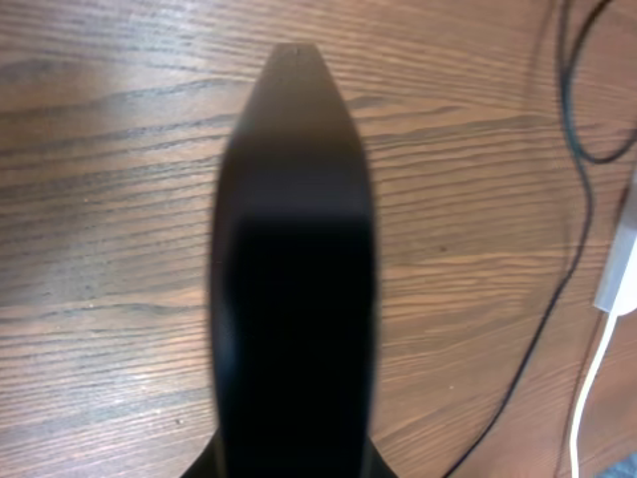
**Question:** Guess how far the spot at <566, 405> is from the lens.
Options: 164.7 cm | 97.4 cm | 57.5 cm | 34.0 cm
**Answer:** 57.5 cm

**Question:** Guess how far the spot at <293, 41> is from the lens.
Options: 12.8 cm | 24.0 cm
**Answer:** 24.0 cm

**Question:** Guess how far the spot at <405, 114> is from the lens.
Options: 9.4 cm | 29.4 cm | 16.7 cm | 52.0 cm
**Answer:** 29.4 cm

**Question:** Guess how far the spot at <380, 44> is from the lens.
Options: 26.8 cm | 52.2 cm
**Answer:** 26.8 cm

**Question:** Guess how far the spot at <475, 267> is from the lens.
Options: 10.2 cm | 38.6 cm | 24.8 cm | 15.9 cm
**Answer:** 38.6 cm

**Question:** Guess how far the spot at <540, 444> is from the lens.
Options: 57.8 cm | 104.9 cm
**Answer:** 57.8 cm

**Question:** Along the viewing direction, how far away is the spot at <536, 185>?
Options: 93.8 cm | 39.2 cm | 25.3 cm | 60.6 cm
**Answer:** 39.2 cm

